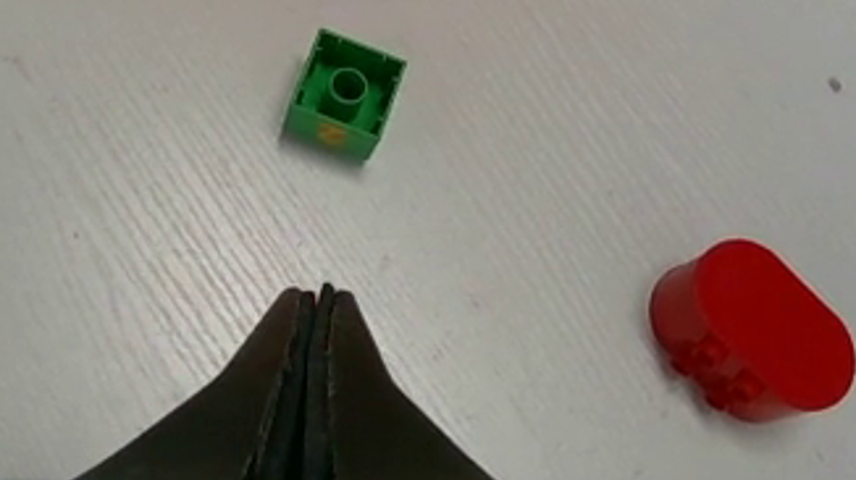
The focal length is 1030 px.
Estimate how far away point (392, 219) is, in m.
0.353
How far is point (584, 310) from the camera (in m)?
0.356
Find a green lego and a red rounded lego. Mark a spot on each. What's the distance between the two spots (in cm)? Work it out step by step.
Green lego: at (345, 93), depth ≈ 35.3 cm
Red rounded lego: at (741, 323), depth ≈ 33.1 cm
Gap in the image plane ≈ 15.0 cm
Depth gap = 35.3 - 33.1 = 2.2 cm
Distance = √(gap in the image plane² + depth gap²) = √(15.0² + 2.2²) = 15.2 cm
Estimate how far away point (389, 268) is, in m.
0.347
